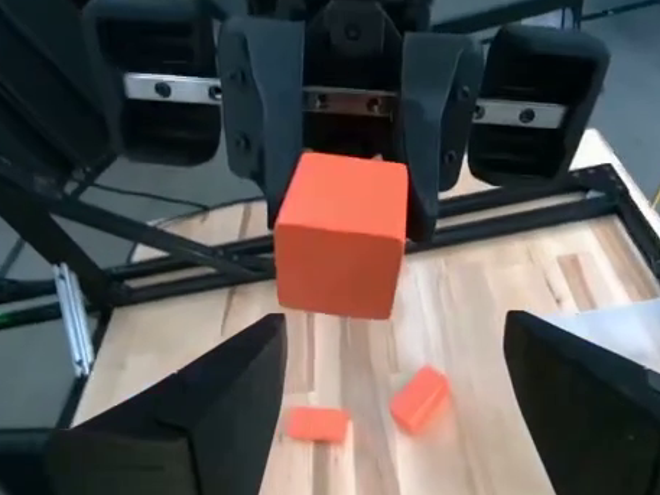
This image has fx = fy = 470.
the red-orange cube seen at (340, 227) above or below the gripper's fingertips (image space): Above.
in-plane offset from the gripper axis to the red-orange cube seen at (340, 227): Left by 0.014 metres; up by 0.023 metres.
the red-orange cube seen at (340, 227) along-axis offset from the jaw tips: 0.007 metres.
